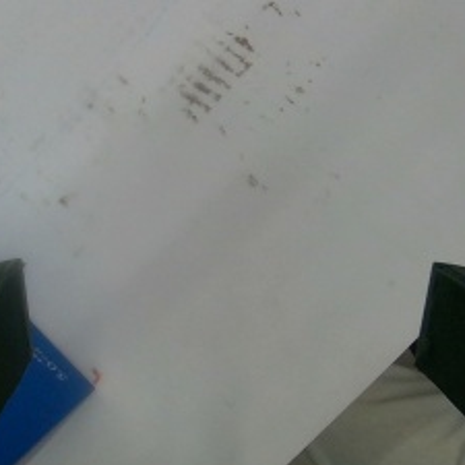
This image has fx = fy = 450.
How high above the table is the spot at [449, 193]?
0.000 metres
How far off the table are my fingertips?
0.219 metres
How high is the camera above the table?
0.332 metres
